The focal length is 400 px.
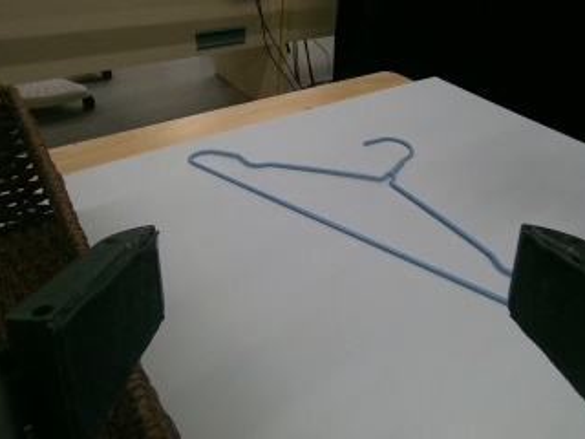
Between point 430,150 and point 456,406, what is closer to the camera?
point 456,406

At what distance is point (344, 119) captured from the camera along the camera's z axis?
537 mm

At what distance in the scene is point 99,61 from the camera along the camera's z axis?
1.30 meters

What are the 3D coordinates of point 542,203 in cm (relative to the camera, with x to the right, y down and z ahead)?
(26.7, -1.7, 42.0)

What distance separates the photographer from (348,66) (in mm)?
1404

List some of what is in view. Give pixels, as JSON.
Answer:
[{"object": "hanger", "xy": [346, 196]}]

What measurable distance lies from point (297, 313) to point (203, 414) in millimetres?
93

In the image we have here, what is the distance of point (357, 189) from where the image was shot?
417 mm

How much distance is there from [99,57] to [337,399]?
1.39 metres

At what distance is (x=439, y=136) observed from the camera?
0.52 m

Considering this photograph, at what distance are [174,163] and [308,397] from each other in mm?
287

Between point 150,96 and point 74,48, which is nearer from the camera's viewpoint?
point 74,48

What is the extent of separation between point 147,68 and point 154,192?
200.0 cm

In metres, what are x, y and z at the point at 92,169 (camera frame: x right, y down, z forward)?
(-0.208, -0.052, 0.413)

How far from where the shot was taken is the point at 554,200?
42.7 centimetres

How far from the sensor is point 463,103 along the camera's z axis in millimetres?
608

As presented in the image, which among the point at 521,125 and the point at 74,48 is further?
the point at 74,48

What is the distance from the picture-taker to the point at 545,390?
0.848 feet
